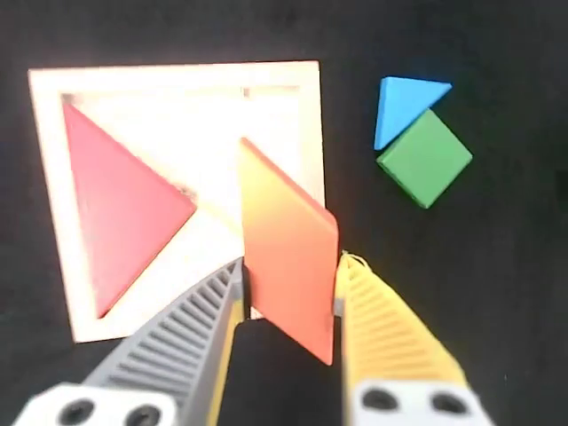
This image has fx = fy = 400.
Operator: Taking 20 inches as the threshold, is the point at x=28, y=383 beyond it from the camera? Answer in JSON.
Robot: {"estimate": false}
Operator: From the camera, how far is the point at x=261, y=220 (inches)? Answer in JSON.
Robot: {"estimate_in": 4.9}
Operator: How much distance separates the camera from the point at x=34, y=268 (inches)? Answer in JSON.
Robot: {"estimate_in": 7.4}
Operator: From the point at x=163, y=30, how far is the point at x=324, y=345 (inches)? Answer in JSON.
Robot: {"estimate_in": 5.9}
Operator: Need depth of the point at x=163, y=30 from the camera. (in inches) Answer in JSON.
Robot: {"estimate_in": 7.2}
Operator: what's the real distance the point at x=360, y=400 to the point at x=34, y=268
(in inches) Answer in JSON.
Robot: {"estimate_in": 6.7}
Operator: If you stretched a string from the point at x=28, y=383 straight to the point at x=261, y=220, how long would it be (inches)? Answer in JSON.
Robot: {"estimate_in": 6.2}
